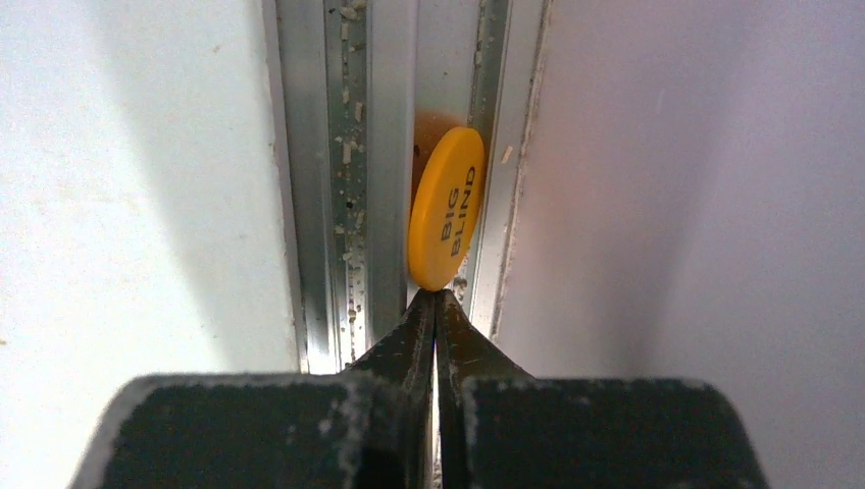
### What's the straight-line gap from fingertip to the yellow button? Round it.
4 centimetres.

